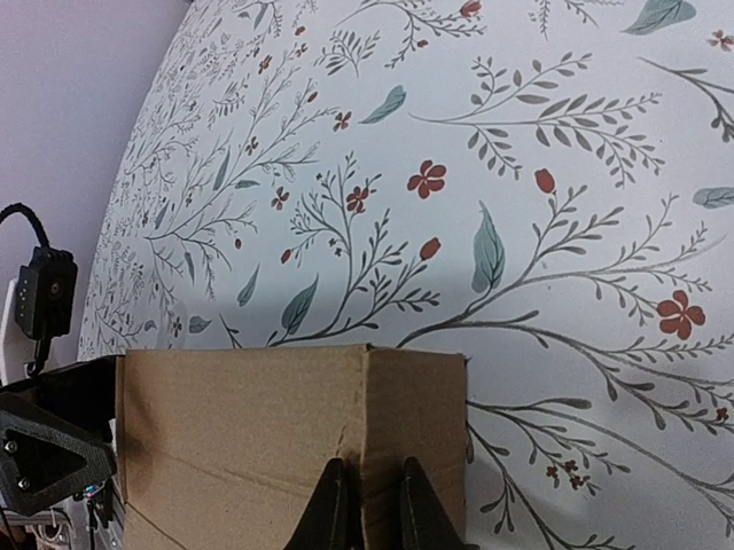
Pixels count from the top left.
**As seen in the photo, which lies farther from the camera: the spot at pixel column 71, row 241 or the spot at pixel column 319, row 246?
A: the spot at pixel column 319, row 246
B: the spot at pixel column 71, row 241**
B

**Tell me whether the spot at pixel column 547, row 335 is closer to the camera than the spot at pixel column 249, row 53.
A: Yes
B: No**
A

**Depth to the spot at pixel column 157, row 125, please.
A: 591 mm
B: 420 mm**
B

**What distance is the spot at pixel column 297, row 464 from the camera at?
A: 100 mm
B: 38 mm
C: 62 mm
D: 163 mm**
A

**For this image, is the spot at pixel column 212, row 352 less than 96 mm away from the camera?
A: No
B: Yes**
A

